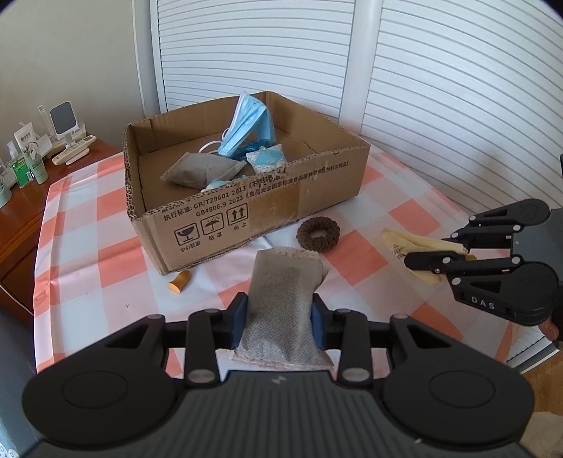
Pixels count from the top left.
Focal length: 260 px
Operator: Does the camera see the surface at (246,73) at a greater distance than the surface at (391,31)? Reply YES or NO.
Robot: YES
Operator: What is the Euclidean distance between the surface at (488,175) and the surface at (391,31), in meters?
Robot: Approx. 0.319 m
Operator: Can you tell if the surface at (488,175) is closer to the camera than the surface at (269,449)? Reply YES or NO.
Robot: NO
